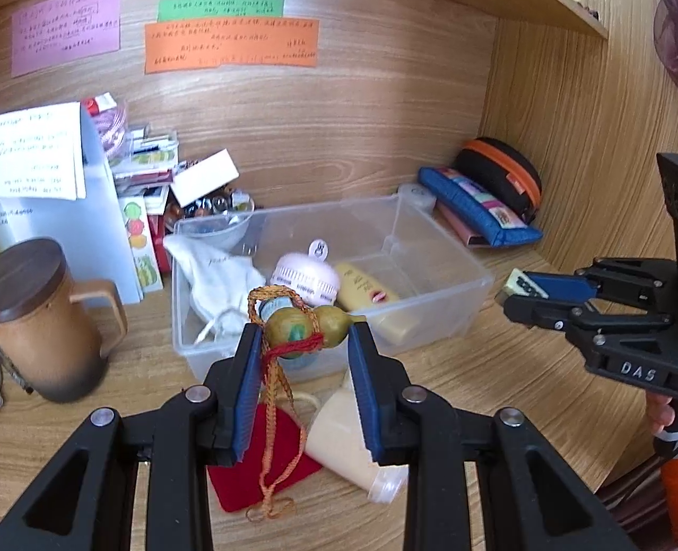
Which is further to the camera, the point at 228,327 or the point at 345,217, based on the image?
the point at 345,217

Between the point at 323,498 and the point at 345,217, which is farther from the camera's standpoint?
the point at 345,217

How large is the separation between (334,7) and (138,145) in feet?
0.938

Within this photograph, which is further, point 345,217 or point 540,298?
point 345,217

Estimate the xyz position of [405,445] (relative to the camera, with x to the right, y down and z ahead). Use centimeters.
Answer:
(1.6, 3.9, 6.7)

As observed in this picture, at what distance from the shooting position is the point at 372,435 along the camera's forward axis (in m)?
0.073

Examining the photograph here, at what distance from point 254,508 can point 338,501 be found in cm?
5.6

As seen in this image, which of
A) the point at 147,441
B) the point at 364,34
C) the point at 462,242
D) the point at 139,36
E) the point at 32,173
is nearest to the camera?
the point at 147,441

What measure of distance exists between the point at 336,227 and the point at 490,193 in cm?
25.9

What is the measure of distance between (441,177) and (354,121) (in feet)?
0.531

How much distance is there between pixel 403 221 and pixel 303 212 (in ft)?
0.399

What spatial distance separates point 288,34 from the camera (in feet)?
1.006

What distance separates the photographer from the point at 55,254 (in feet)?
0.541

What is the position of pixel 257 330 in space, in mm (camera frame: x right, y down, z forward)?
(-27, 19, 106)

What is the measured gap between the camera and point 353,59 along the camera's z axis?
14.15 inches

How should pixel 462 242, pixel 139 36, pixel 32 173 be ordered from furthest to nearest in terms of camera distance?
pixel 462 242 → pixel 139 36 → pixel 32 173

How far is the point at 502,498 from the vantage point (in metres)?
0.051

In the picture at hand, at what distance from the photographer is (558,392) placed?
26.1cm

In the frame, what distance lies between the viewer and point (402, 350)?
0.289m

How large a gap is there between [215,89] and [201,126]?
48 mm

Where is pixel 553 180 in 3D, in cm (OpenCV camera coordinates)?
(33.0, -13.4, 40.2)

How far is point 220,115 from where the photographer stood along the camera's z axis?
340 millimetres

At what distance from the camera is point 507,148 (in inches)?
16.55
